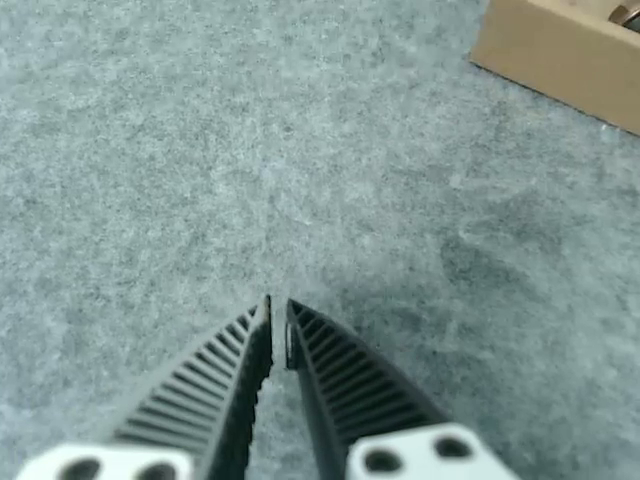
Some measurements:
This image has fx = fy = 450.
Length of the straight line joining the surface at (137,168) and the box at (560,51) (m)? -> Straight line: 0.168 m.
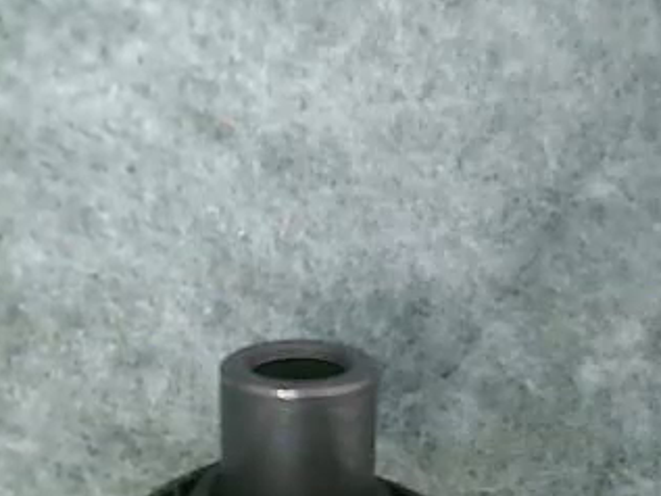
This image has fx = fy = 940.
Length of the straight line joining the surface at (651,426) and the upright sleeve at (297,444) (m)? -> Straight line: 0.065 m.
